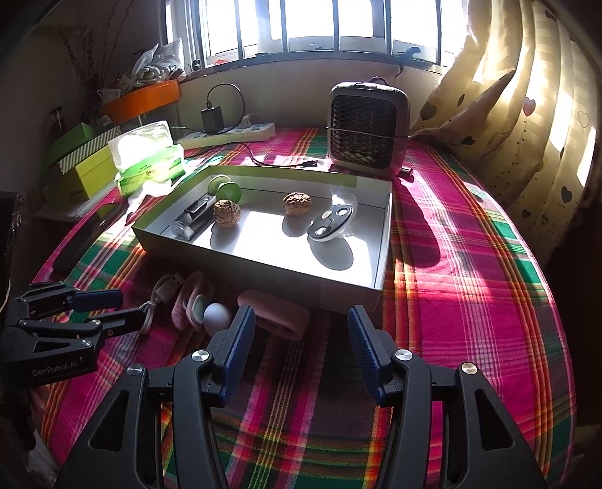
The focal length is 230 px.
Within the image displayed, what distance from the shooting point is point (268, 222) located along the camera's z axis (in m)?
0.24

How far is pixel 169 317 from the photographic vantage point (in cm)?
16.2

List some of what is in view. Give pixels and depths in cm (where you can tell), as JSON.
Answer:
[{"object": "shallow white box", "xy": [263, 260]}, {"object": "pink case", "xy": [275, 318], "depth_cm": 13.8}]

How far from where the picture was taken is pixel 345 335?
14.9 cm

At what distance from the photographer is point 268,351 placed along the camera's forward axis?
14.3 centimetres

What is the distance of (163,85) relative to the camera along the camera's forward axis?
0.46 meters

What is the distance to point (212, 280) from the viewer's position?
0.19m

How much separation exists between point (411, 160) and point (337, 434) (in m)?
0.43

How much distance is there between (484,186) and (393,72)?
0.37 metres

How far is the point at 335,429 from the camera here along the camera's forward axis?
4.04 inches

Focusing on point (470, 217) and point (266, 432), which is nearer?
point (266, 432)

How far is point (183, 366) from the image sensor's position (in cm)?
6.8

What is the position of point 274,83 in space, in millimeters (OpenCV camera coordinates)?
(-69, -469, 517)

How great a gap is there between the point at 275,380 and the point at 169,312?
0.343 feet

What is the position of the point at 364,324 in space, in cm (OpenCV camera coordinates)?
(2.9, 3.2, 9.6)

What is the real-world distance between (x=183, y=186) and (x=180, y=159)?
0.14 m

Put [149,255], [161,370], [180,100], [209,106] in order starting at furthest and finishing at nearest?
[180,100] → [209,106] → [149,255] → [161,370]

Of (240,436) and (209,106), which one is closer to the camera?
(240,436)
